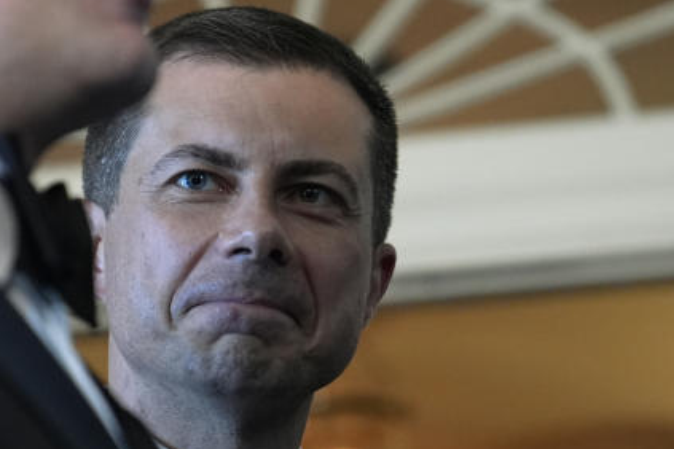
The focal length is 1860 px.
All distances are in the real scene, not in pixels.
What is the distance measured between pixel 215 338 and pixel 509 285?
275 cm

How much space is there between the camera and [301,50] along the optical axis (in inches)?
73.4

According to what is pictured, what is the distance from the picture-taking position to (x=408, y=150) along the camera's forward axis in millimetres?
4489

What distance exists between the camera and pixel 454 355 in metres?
8.70

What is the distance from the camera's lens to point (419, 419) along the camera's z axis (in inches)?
373

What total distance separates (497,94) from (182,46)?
2786mm

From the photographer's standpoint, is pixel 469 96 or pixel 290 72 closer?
pixel 290 72

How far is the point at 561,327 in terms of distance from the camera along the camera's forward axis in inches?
331

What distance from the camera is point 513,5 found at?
451 cm

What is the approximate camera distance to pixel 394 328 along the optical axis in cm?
876

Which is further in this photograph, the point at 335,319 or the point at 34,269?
the point at 335,319

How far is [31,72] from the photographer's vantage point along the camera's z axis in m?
1.11

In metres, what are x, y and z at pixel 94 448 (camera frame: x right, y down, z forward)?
(-0.13, 0.12, 1.03)

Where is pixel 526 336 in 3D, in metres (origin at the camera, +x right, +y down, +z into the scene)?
(0.87, 0.51, 8.51)

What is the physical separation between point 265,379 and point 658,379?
7722 millimetres

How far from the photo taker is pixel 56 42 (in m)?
1.11

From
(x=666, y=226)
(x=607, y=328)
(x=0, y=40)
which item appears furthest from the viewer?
(x=607, y=328)

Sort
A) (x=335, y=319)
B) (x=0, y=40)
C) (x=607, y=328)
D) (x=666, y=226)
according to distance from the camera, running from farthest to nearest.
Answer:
(x=607, y=328), (x=666, y=226), (x=335, y=319), (x=0, y=40)

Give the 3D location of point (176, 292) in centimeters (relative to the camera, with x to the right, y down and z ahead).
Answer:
(-15, 6, 175)

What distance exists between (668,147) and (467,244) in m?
0.54

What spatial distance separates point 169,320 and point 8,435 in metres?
0.78

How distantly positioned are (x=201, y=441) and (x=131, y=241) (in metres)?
0.21
